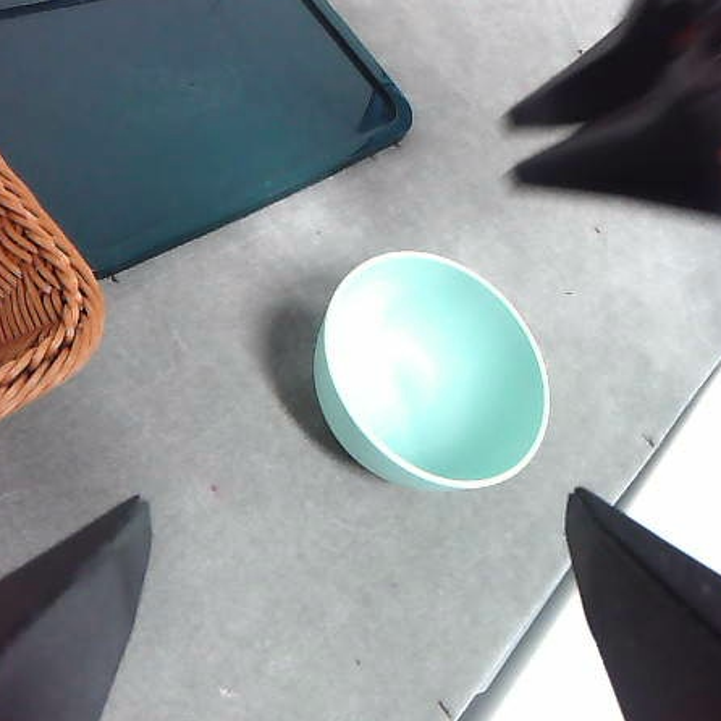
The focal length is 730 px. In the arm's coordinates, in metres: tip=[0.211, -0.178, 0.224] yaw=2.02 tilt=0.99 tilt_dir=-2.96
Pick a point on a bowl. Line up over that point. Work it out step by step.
Bowl: pixel (430, 372)
Where the gripper would land: (162, 689)
Offset right in the picture: about 0.122 m
Offset up in the picture: about 0.166 m
Picture right, in the arm's axes = (cos(yaw), sin(yaw)) = (cos(2.02), sin(2.02)) = (-0.434, 0.901)
Picture up, in the arm's axes = (-sin(yaw), cos(yaw)) = (-0.901, -0.434)
Move = offset right * picture right + offset up * picture up = 0.122 * (-0.434, 0.901) + 0.166 * (-0.901, -0.434) = (-0.203, 0.038) m
Target = tip + move = (0.211, -0.178) + (-0.203, 0.038) = (0.008, -0.140) m
Distance to move = sqrt((-0.203)^2 + 0.038^2) = 0.207 m
Lined up before the move (within 0.02 m)? 0.207 >= 0.02, so no
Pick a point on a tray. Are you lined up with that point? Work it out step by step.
Tray: pixel (160, 101)
Where the gripper would land: (162, 689)
Offset right in the picture: about -0.048 m
Offset up in the picture: about 0.289 m
Picture right, in the arm's axes = (cos(yaw), sin(yaw)) = (cos(2.02), sin(2.02)) = (-0.434, 0.901)
Picture up, in the arm's axes = (-sin(yaw), cos(yaw)) = (-0.901, -0.434)
Move = offset right * picture right + offset up * picture up = -0.048 * (-0.434, 0.901) + 0.289 * (-0.901, -0.434) = (-0.240, -0.169) m
Target = tip + move = (0.211, -0.178) + (-0.240, -0.169) = (-0.029, -0.347) m
Distance to move = sqrt((-0.240)^2 + (-0.169)^2) = 0.294 m
Lined up (within 0.02 m)? 0.294 >= 0.02, so no
